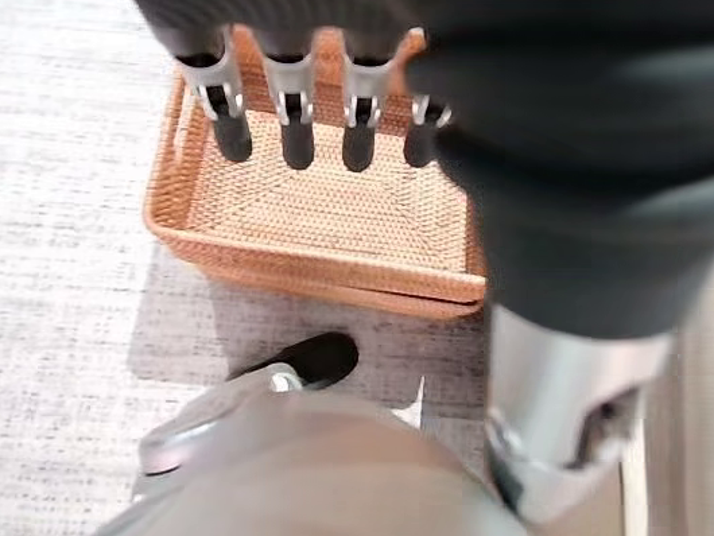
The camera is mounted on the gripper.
**Figure out whether the point at [140, 74] or the point at [10, 327] is nearer the camera.
[a] the point at [10, 327] [b] the point at [140, 74]**
[a] the point at [10, 327]

**Which of the point at [443, 523] and the point at [561, 344] is the camera farther from?
[a] the point at [443, 523] [b] the point at [561, 344]**
[a] the point at [443, 523]

**What depth does the camera see the point at [318, 205] at?
[a] 57.4 cm [b] 173.0 cm [c] 99.6 cm [d] 300.5 cm**
[a] 57.4 cm

